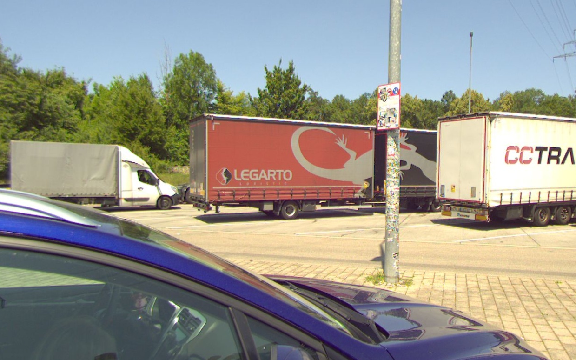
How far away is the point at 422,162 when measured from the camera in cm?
2219

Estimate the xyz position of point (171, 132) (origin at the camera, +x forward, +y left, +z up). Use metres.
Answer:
(39.68, 9.67, 3.83)

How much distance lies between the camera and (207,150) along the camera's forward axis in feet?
58.2

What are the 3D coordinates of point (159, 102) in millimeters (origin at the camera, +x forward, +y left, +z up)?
(45691, 12250, 7154)

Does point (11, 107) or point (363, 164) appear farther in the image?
point (11, 107)

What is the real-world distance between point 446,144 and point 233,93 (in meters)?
31.4

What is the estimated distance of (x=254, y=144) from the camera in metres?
18.5

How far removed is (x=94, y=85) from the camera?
153 ft

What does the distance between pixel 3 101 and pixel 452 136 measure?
37060 mm

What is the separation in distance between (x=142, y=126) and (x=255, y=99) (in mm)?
12256

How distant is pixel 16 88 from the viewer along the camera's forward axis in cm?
3915

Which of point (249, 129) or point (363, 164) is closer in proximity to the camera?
point (249, 129)

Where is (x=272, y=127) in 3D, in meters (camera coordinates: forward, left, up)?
(18.78, 0.60, 2.03)

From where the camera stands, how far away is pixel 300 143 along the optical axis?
63.3 feet

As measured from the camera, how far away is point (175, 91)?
4801 cm

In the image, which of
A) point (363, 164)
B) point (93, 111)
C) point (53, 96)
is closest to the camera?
point (363, 164)

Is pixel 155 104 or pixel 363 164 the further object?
pixel 155 104

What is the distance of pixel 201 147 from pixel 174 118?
29.1 m

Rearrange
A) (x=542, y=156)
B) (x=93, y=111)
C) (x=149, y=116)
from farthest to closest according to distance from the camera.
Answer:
(x=93, y=111) → (x=149, y=116) → (x=542, y=156)

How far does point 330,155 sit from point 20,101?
3076cm

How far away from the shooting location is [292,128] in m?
19.2

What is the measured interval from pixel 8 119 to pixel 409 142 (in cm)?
3272

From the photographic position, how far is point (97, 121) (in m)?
40.9
